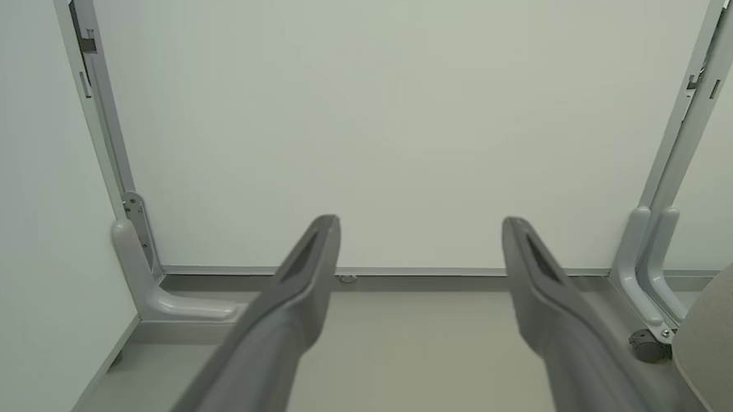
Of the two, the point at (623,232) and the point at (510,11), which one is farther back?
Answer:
the point at (623,232)
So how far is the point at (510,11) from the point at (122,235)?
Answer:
26.4 inches
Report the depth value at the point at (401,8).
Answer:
23.7 inches
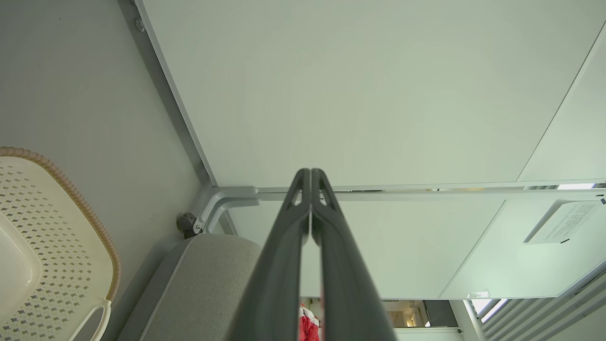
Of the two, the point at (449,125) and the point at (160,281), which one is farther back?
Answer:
the point at (449,125)
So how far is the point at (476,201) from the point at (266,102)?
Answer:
34.3 inches
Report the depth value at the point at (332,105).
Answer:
27.0 inches
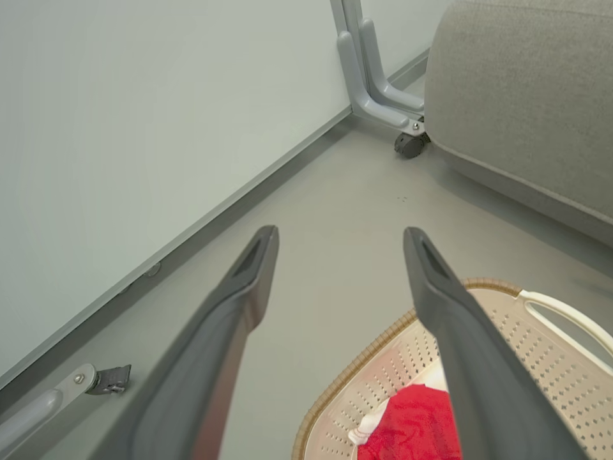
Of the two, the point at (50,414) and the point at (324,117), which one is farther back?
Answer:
the point at (324,117)
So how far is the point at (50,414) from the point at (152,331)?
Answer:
7.0 inches
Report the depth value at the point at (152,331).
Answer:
23.6 inches
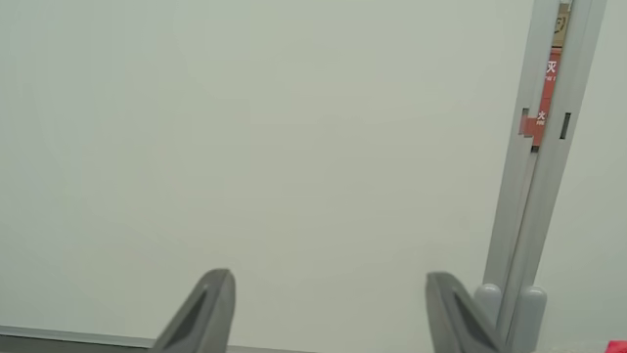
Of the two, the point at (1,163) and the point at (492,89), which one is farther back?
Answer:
the point at (1,163)
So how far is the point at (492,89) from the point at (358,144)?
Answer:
7.4 inches
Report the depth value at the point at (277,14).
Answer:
25.6 inches
